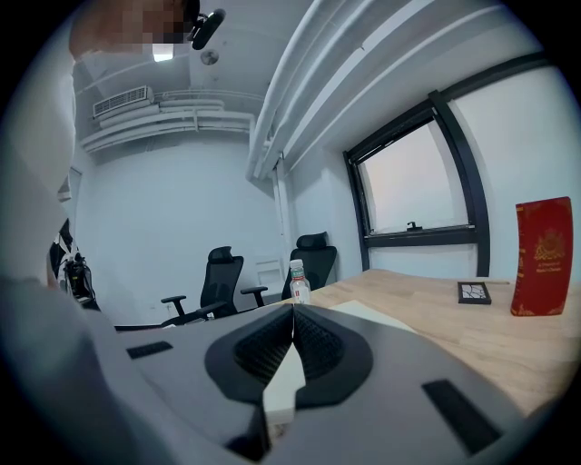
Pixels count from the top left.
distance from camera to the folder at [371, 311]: 0.30 meters.
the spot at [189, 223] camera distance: 1.64 meters.
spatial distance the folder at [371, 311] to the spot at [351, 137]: 1.30 meters.
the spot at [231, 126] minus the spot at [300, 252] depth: 0.24 meters.
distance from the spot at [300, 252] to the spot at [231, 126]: 2.03 meters.
